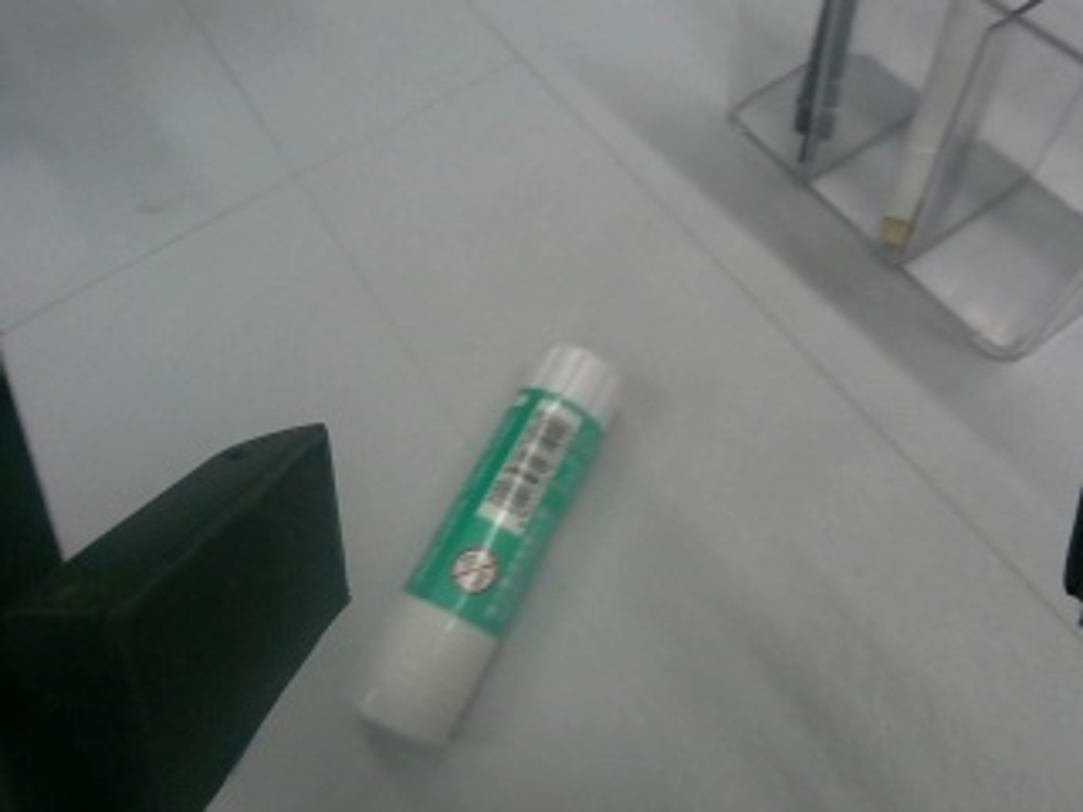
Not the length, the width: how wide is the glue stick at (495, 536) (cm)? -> About 2.3 centimeters across.
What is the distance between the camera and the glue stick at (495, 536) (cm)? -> I'd say 16.6 centimeters.
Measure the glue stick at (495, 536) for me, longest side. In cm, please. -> It measures roughly 9.7 centimeters.
